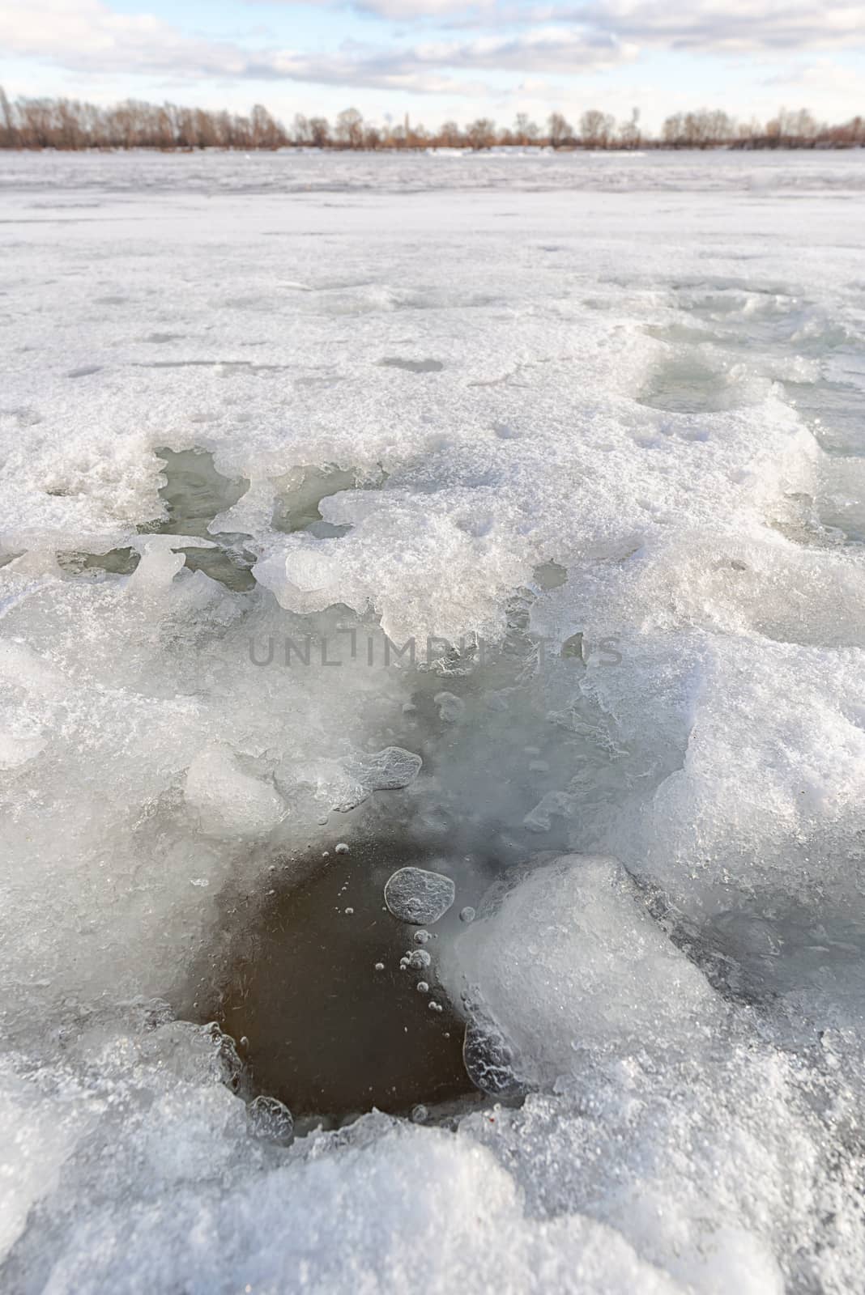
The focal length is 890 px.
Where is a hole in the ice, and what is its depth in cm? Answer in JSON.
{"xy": [338, 990], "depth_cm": 83.9}
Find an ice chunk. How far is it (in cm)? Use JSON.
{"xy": [577, 969], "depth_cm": 83.9}
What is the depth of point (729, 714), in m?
1.08
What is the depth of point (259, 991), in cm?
84.0
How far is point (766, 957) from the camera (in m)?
0.86
